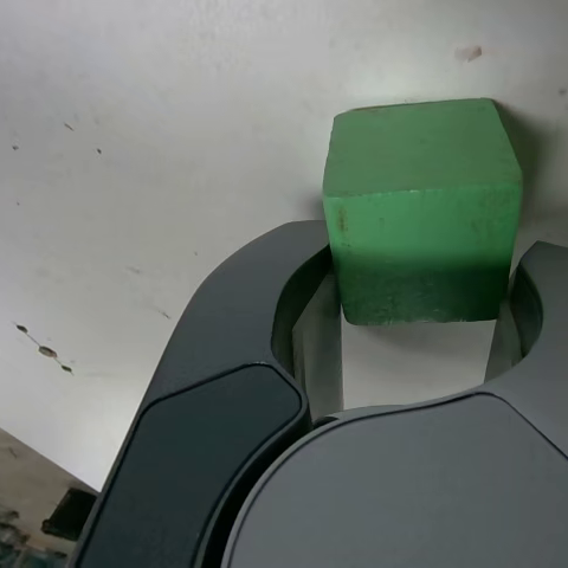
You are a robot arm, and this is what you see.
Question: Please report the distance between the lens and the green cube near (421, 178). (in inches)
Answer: Somewhere near 3.5 inches.

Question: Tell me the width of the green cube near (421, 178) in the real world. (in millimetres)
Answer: That'd be about 37 millimetres.

